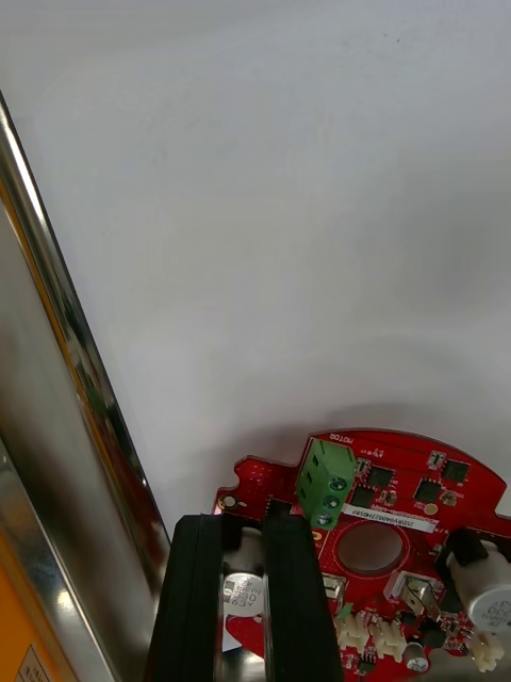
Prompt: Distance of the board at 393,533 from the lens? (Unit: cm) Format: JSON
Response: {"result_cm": 12.0}

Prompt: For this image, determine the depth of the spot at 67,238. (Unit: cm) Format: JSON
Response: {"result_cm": 11.2}

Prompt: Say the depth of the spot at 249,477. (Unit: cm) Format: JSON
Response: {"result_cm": 12.0}

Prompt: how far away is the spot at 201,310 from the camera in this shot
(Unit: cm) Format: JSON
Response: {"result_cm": 11.8}

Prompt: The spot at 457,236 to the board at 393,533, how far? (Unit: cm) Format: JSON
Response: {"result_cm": 8.6}

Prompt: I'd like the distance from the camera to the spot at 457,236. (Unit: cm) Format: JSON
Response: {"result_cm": 11.2}

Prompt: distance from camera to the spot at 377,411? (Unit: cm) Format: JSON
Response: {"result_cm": 12.7}

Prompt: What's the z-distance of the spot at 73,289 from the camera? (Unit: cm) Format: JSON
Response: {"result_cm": 11.6}

